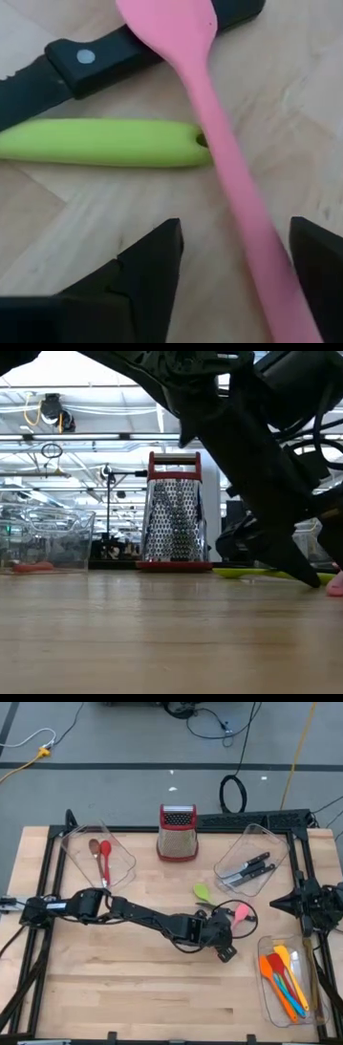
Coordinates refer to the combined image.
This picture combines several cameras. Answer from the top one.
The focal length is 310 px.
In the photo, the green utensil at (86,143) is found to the left of the gripper.
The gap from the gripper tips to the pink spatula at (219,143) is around 3.7 cm.
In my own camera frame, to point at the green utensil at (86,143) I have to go up.
